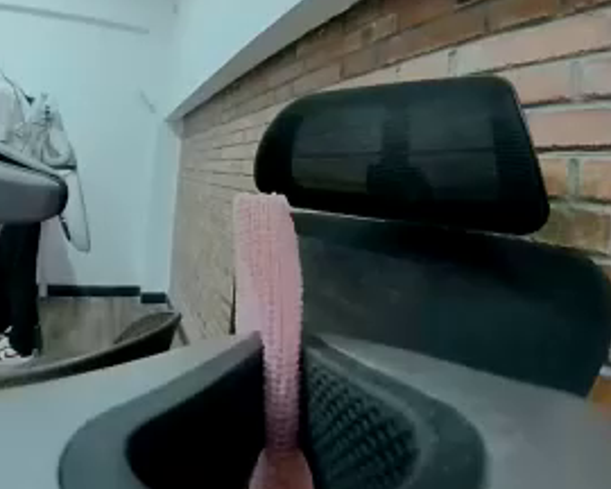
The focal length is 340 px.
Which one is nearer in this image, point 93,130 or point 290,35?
point 290,35

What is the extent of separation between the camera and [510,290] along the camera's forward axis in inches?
14.98

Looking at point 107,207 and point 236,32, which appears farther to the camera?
point 107,207

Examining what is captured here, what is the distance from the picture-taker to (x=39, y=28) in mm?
1803

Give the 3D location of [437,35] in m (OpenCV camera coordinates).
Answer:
(0.239, -0.351, 0.498)

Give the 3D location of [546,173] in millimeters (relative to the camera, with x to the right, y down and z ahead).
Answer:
(309, -77, 383)

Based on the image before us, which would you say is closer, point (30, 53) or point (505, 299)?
point (505, 299)

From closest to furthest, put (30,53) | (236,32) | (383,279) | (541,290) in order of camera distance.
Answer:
(541,290)
(383,279)
(236,32)
(30,53)

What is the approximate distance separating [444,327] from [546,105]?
31.0 centimetres

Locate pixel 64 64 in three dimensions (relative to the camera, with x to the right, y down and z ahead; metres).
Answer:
(-1.848, -1.285, 1.976)

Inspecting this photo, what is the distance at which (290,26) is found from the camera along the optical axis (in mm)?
737

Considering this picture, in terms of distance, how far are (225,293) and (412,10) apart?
48.19 inches

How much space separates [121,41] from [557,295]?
2.970m

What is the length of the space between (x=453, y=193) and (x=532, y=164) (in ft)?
0.312

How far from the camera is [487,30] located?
418 millimetres

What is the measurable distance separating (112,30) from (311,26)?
7.601 feet

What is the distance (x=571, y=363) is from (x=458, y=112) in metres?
0.300

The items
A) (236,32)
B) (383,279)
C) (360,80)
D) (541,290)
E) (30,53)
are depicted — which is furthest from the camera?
(30,53)

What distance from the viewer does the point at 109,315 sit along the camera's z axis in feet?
7.647

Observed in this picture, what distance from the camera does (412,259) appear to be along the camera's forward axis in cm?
46.0

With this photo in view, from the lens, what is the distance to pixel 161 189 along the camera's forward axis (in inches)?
98.36

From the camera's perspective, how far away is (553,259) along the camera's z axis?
362 millimetres

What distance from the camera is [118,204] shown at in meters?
2.420
